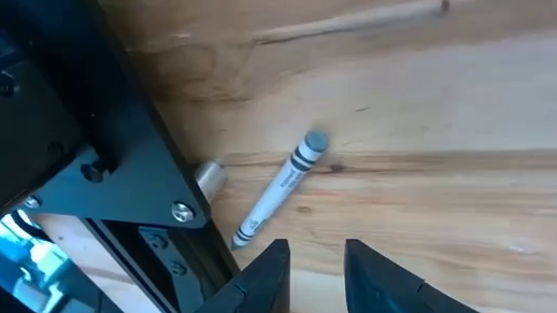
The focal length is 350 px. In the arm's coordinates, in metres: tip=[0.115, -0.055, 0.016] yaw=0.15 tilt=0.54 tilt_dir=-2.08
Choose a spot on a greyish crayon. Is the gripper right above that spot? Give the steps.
Greyish crayon: pixel (277, 187)
Spot straight below the gripper: (345, 188)
Gap right in the picture ≈ -0.025 m
Gap up in the picture ≈ -0.002 m
Picture right, in the arm's axes = (cos(yaw), sin(yaw)) = (cos(0.15), sin(0.15)) = (0.989, 0.149)
Picture up, in the arm's axes = (-sin(yaw), cos(yaw)) = (-0.149, 0.989)
Move = gap right × picture right + gap up × picture up = -0.025 × (0.989, 0.149) + (-0.002) × (-0.149, 0.989) = (-0.024, -0.006) m
Goal = tip + move = (0.115, -0.055) + (-0.024, -0.006) = (0.091, -0.061) m
Length of the move = √((-0.024)² + (-0.006)²) = 0.025 m
Lined up (within 0.02 m)? 0.025 ≥ 0.02, so no
